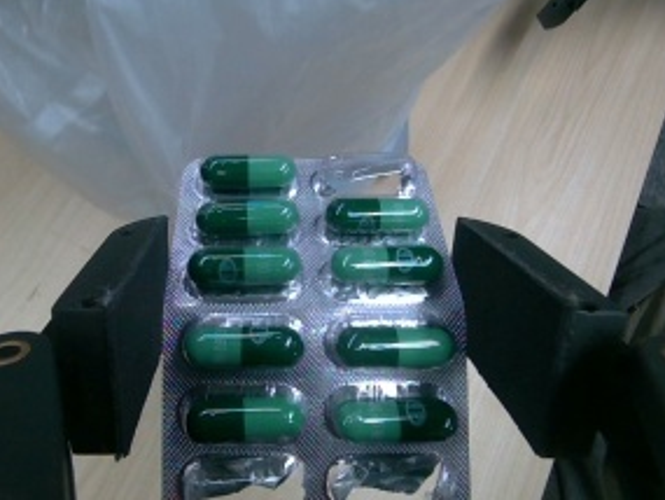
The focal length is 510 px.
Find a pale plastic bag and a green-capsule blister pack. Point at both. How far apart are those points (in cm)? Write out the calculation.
Pale plastic bag: pixel (150, 61), depth: about 15.8 cm
Green-capsule blister pack: pixel (316, 403), depth: about 8.0 cm
Gap across the image: about 9.0 cm
Depth gap = 15.8 - 8.0 = 7.8 cm
Distance = sqrt(gap across the image^2 + depth gap^2) = sqrt(9.0^2 + 7.8^2) = 11.9 cm
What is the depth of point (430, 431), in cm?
7.8
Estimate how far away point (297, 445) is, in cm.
7.8
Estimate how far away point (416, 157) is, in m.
0.39
